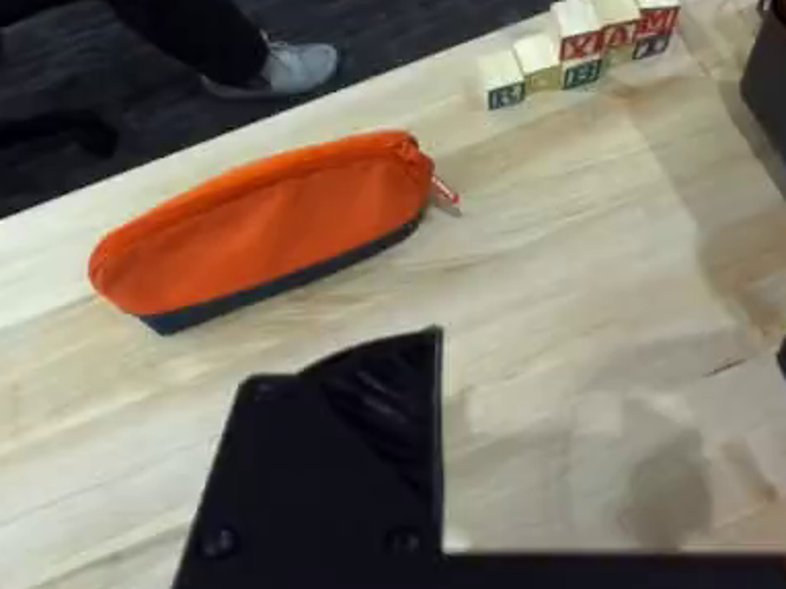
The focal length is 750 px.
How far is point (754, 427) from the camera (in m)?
0.499
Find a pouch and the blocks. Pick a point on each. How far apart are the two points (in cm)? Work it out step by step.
Pouch: at (269, 228), depth ≈ 49.0 cm
Blocks: at (585, 44), depth ≈ 54.6 cm
Difference across the image ≈ 25.9 cm
Depth difference = 54.6 − 49.0 = 5.6 cm
Straight-line distance = √(difference across the image² + depth difference²) = √(25.9² + 5.6²) = 26.5 cm
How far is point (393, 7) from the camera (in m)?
1.656
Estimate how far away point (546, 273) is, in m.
0.540
